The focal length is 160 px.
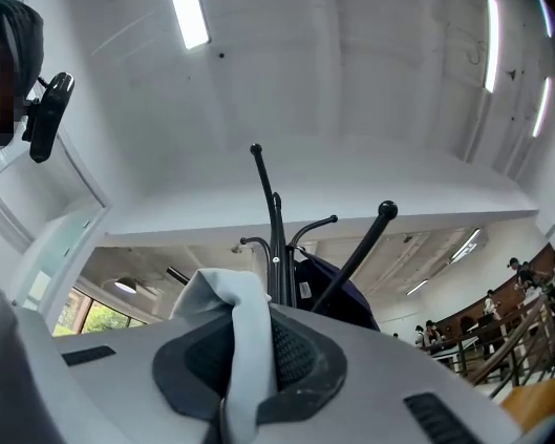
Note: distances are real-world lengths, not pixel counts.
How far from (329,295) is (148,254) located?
4674 millimetres

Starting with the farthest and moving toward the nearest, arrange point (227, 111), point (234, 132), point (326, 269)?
point (234, 132), point (227, 111), point (326, 269)

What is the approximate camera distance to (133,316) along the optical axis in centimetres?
346.3

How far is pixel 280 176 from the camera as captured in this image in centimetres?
154.5

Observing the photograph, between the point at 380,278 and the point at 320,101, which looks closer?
the point at 320,101

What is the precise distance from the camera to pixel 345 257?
4.142 meters

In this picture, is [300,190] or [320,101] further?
[320,101]

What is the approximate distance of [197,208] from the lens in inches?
49.84

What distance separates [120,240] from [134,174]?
905 mm

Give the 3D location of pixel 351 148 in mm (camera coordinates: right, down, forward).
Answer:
(1011, -974, 1965)

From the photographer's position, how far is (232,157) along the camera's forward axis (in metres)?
1.932

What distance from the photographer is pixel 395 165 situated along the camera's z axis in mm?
1666

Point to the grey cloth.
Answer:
[239,317]

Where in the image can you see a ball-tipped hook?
(385, 209)

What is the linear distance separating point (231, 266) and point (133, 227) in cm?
314.2

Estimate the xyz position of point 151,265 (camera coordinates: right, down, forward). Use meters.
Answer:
(-3.493, 1.217, 3.546)

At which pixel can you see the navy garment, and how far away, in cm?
(349,300), 23.5 cm

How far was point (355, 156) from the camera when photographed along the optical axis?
1.803 meters

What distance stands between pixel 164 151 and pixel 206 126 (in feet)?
2.572

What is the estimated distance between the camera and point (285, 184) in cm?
144.8
